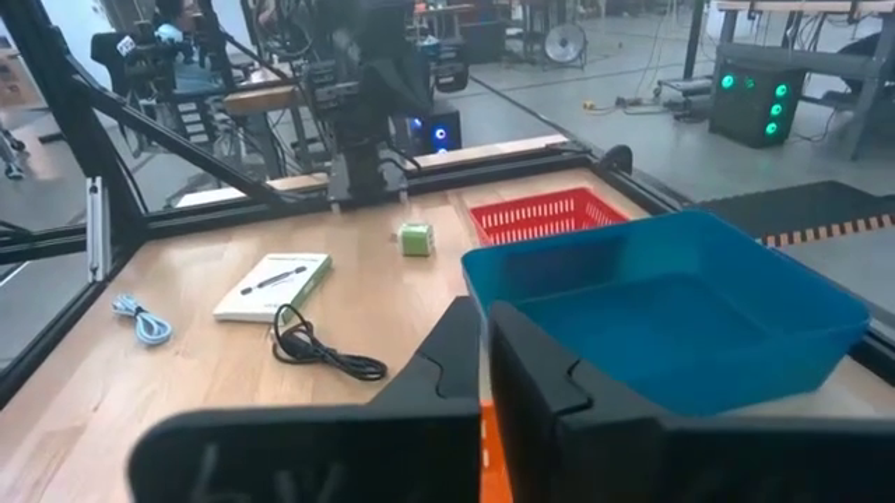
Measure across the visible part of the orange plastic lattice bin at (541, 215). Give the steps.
True size ~ 15.0 cm
Edges: (477, 227), (606, 204)
Apparent size = sqrt((606 - 477)**2 + (227 - 204)**2) = 131 px
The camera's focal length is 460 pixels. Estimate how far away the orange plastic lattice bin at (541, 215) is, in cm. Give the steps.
Distance = focal length * true size / apparent size = 460 * 15.0 / 131 = 52.7 cm
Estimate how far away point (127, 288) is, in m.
0.570
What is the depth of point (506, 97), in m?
4.560
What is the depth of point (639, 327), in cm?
40.9
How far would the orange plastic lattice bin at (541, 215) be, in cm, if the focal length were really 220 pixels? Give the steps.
Distance = focal length * true size / apparent size = 220 * 15.0 / 131 = 25.2 cm
